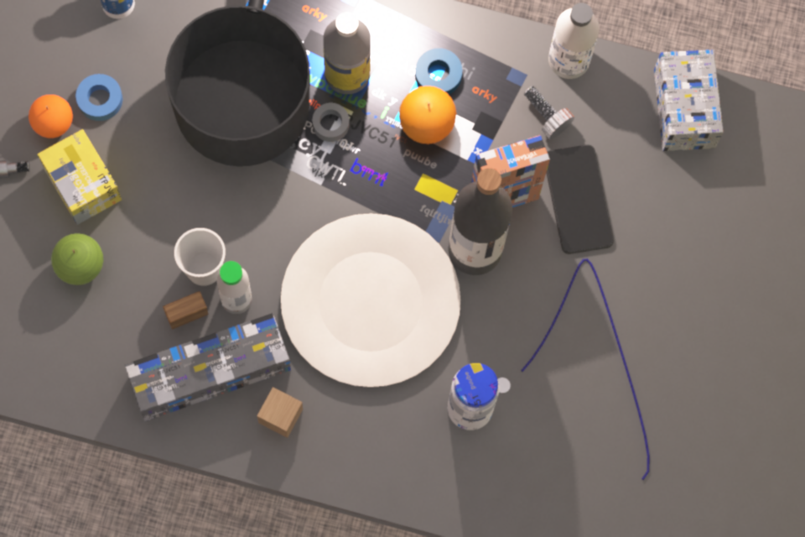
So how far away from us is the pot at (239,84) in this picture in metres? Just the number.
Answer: 2.89
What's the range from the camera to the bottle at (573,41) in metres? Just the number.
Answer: 2.79
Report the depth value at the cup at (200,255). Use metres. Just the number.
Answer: 2.81
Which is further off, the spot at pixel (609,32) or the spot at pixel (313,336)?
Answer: spot at pixel (609,32)
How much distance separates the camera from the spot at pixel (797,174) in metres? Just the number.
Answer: 2.87
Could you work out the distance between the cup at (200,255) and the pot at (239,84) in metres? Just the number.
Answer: 0.26
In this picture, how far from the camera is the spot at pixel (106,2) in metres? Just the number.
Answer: 2.87
